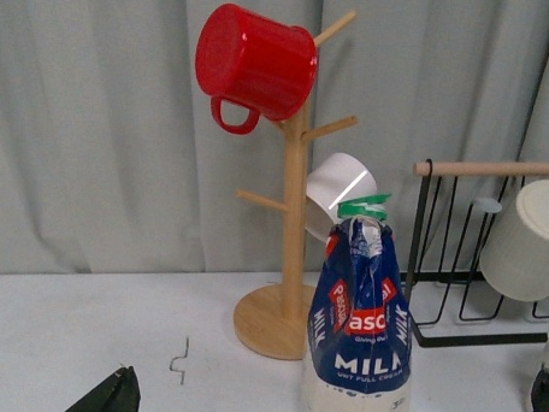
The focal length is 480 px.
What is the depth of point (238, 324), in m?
0.512
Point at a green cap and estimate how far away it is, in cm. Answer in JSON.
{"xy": [370, 206], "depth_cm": 29.3}
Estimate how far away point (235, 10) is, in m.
0.336
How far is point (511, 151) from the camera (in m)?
0.552
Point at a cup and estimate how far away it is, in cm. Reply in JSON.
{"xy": [254, 62], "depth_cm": 33.9}
